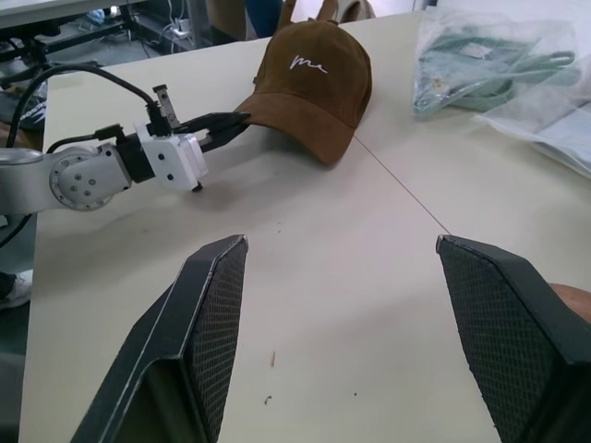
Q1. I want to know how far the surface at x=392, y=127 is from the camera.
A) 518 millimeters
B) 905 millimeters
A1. A) 518 millimeters

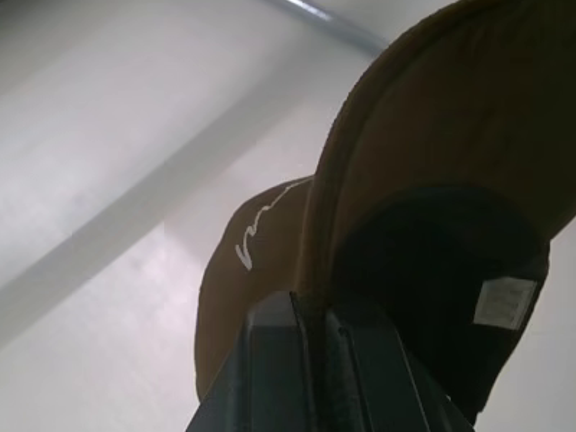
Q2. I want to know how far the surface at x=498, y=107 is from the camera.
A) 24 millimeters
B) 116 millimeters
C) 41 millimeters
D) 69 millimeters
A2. B) 116 millimeters

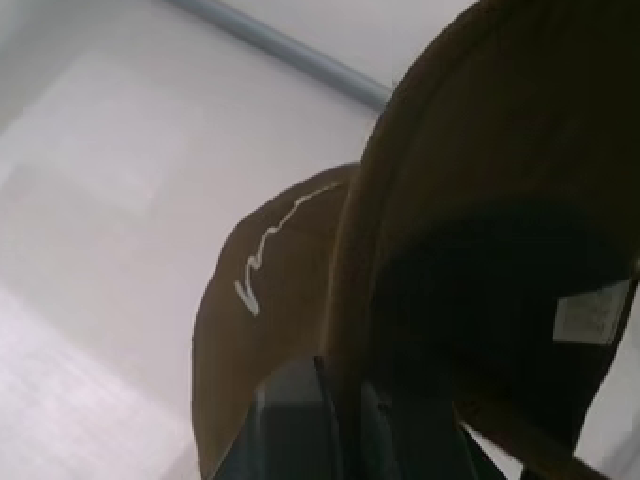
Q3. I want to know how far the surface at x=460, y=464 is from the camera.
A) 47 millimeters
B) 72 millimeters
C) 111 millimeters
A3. B) 72 millimeters

